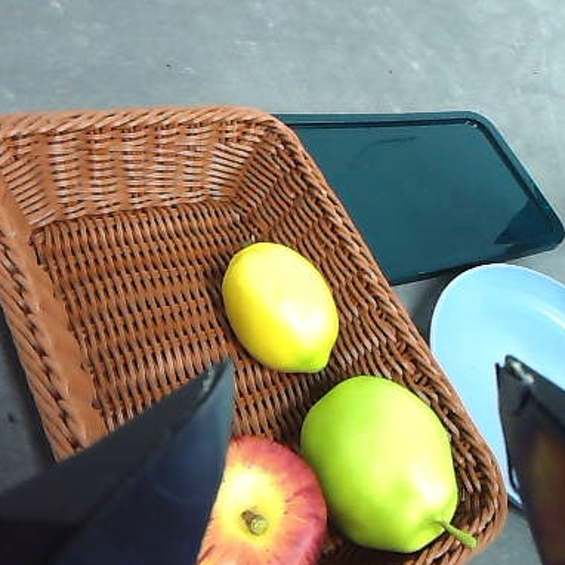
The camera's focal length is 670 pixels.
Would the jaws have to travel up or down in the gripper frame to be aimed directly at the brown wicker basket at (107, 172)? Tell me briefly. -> Move down.
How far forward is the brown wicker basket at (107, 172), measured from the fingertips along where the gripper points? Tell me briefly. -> The brown wicker basket is 26.7 cm ahead.
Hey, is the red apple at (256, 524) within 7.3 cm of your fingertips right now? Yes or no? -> No
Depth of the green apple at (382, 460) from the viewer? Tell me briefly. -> Estimated at 30.3 cm.
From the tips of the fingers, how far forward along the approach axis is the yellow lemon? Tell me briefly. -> The yellow lemon is 20.1 cm ahead.
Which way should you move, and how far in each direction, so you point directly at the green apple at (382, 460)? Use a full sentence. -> Move 0.7 cm to the right and 12.6 cm down to align with the green apple at (382, 460).
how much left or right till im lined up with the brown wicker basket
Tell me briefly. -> Something like 15.1 cm to the left.
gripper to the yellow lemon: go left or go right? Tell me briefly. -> Looks like left.
